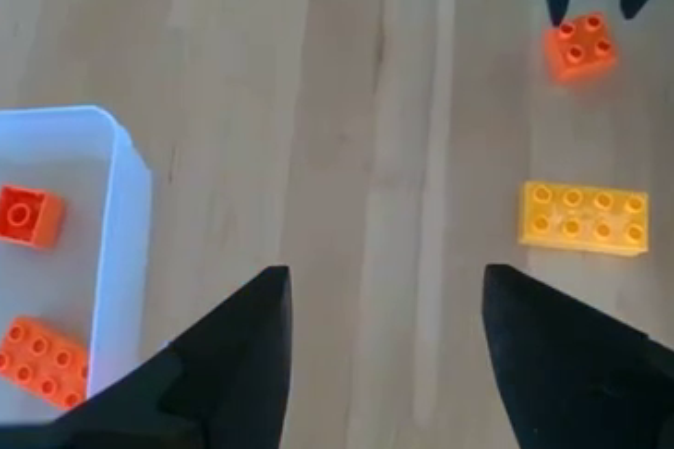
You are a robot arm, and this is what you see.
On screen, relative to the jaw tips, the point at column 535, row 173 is higher.
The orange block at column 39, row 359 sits 0.293 m from the gripper's fingertips.
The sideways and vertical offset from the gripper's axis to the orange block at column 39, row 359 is 0.177 m left and 0.144 m down.
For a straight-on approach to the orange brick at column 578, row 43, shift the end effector 0.130 m right and 0.017 m up.
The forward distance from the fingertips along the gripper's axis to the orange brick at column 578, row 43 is 0.268 m.
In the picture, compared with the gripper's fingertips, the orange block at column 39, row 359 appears lower.
